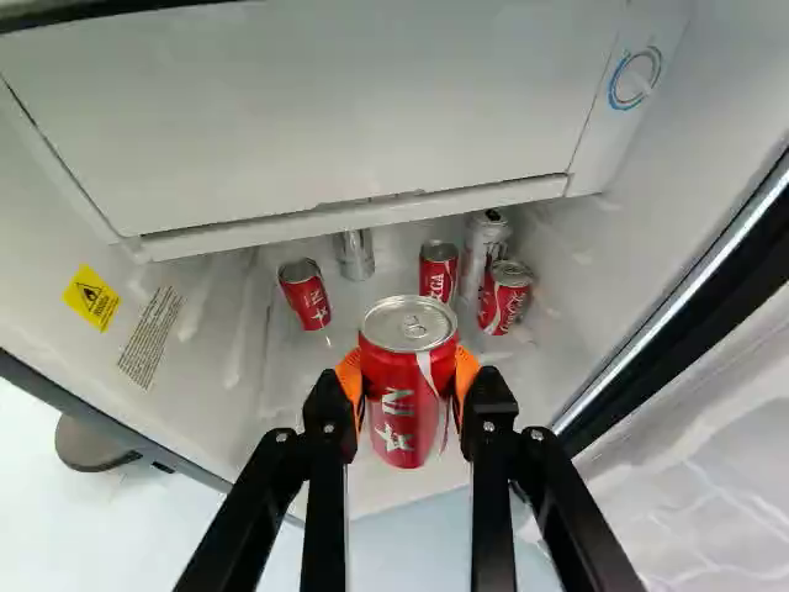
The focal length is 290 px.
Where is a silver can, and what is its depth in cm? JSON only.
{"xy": [355, 254], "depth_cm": 49.7}
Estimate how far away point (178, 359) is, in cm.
24.4
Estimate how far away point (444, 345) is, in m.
0.13
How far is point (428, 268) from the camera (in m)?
0.42
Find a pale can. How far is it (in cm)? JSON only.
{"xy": [483, 246], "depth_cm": 40.1}
